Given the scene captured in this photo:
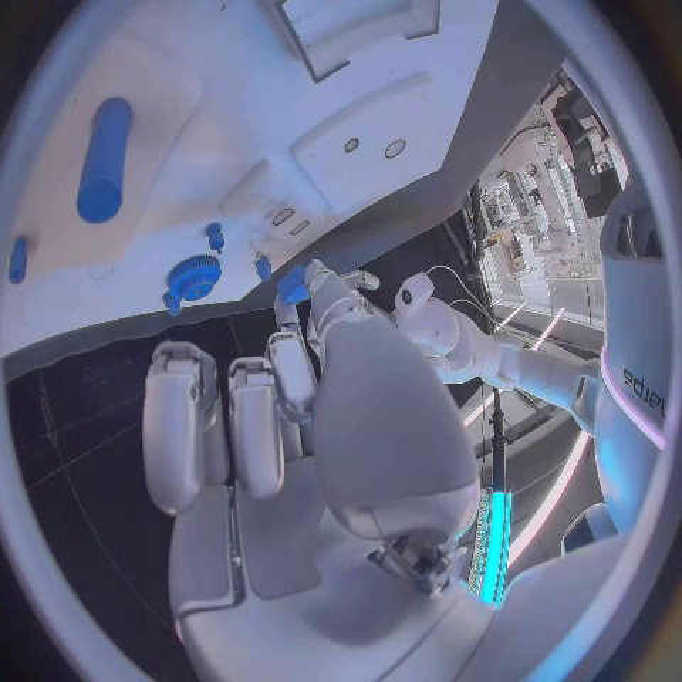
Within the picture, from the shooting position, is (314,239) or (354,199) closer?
(354,199)

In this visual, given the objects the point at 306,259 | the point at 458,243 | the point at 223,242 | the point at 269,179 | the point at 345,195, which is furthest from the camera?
the point at 458,243

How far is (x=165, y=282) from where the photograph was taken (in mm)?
154

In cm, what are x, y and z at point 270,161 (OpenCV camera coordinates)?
(-4.6, -10.3, 10.9)

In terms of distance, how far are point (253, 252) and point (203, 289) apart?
7.3 centimetres

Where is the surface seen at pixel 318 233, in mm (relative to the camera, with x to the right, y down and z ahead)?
(-23, -124, 260)

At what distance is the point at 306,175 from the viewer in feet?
0.46

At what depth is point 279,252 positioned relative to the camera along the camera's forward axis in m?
0.26

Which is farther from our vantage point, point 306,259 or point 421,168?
point 306,259

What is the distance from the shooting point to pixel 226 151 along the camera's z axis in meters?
0.08

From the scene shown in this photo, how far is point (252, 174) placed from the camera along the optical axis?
0.365 feet

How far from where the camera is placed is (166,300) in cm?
17.0

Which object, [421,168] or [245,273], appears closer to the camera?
[421,168]

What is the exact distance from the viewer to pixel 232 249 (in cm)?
18.7

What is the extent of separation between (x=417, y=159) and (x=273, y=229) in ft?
0.57

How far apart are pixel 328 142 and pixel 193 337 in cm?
84.9

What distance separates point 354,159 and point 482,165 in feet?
0.95

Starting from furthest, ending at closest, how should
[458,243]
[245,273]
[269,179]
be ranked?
[458,243], [245,273], [269,179]

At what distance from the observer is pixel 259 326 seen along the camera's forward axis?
97.6cm

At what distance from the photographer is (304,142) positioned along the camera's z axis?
0.11 metres

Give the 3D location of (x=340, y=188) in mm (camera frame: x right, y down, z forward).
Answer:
(6, -123, 170)

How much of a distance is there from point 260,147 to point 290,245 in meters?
0.16

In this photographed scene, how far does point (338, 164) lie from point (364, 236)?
250mm
